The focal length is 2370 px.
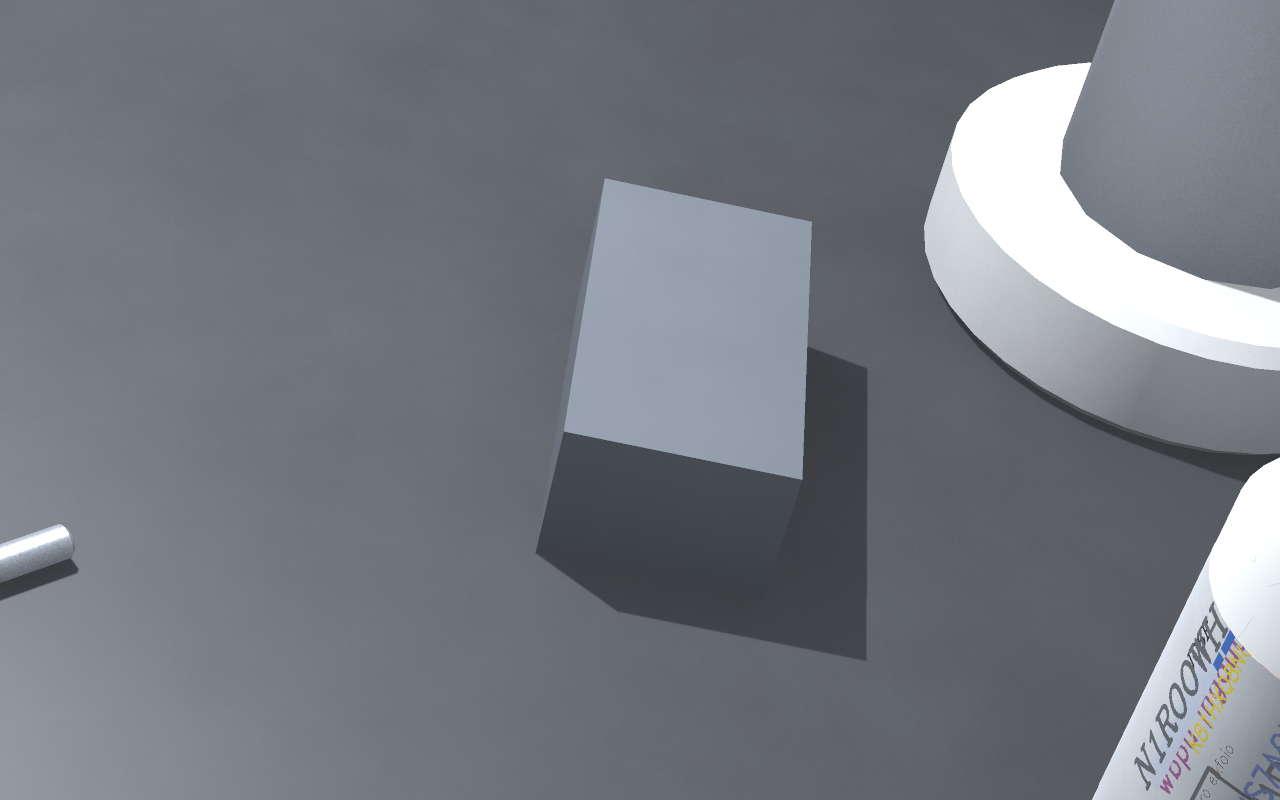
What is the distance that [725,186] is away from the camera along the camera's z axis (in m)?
0.650

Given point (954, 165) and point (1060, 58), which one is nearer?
point (954, 165)

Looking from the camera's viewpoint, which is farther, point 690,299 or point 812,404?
point 812,404

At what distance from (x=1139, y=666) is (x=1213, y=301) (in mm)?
106

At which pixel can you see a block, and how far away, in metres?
(683, 392), 0.519 metres

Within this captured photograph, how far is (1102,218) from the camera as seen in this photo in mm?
605

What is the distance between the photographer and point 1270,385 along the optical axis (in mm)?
582

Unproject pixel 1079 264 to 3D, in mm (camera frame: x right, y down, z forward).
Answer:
(110, -34, 590)

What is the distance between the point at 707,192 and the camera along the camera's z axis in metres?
0.646

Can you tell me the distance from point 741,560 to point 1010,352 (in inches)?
4.74

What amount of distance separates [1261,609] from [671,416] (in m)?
0.145

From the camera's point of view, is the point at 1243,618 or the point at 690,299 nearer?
the point at 1243,618

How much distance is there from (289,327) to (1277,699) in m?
0.257

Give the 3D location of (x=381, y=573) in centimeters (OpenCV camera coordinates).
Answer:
(-5.6, 3.7, 50.9)

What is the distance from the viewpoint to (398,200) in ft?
2.016

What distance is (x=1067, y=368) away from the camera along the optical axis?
59.3cm

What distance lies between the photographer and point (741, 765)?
1.596ft

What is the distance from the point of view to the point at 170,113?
0.624 metres
